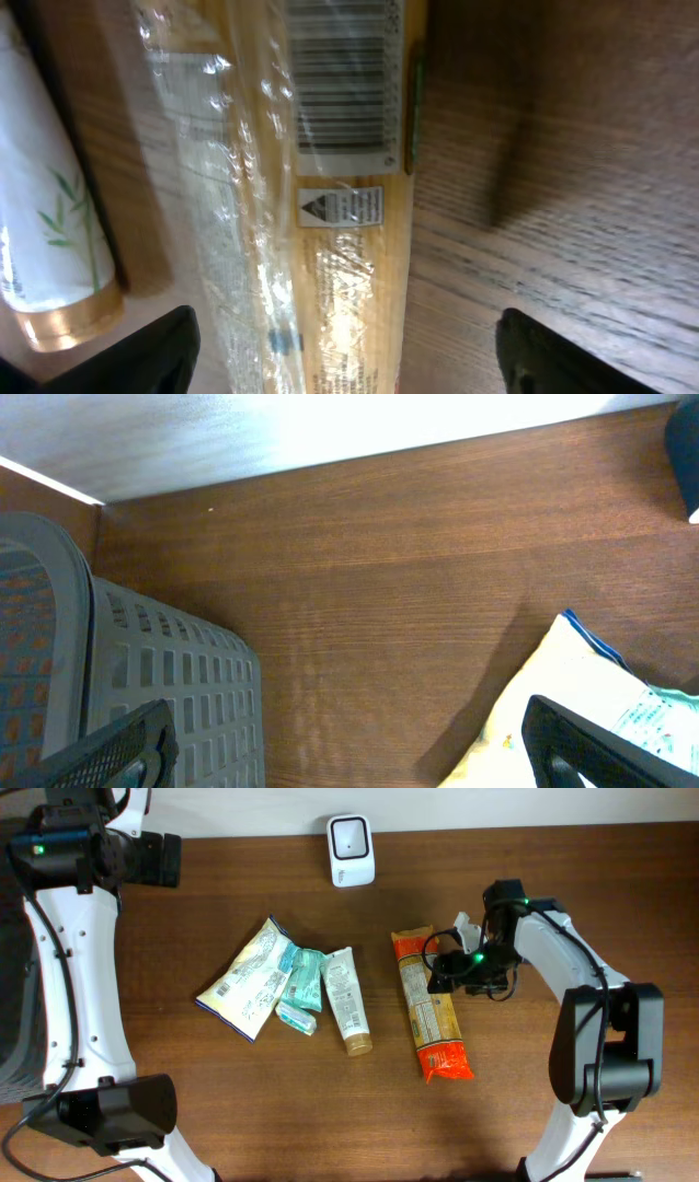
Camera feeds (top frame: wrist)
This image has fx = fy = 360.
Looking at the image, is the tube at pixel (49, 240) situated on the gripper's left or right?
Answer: Left
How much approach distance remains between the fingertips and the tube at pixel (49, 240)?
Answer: 0.072 meters
